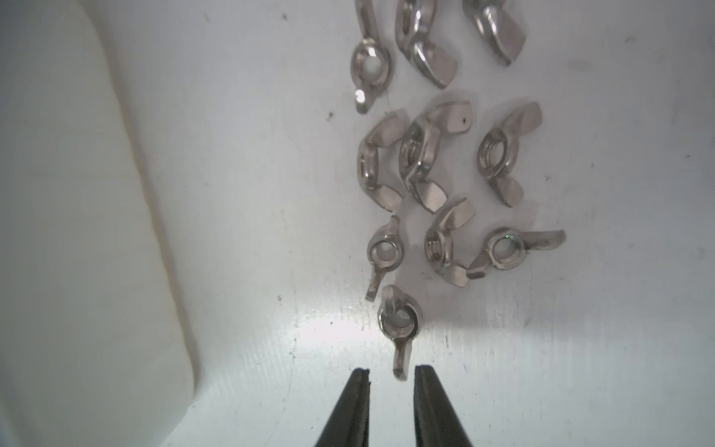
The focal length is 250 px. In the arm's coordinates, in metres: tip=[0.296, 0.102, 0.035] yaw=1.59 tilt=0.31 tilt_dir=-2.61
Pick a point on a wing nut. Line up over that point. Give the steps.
Wing nut: pixel (399, 323)
Going straight down, the gripper lands at: (383, 338)
Offset right in the image ≈ 0.007 m
Offset up in the image ≈ 0.009 m
Image right, in the arm's axes = (cos(yaw), sin(yaw)) = (cos(1.59), sin(1.59)) = (-0.019, 1.000)
Image up, in the arm's axes = (-sin(yaw), cos(yaw)) = (-1.000, -0.019)
Move = offset right × image right + offset up × image up = 0.007 × (-0.019, 1.000) + 0.009 × (-1.000, -0.019) = (-0.009, 0.007) m
Target = tip + move = (0.296, 0.102) + (-0.009, 0.007) = (0.287, 0.109) m
Distance to move = √((-0.009)² + 0.007²) = 0.011 m
Lined up to begin with (within 0.02 m)? 0.011 < 0.02, so yes
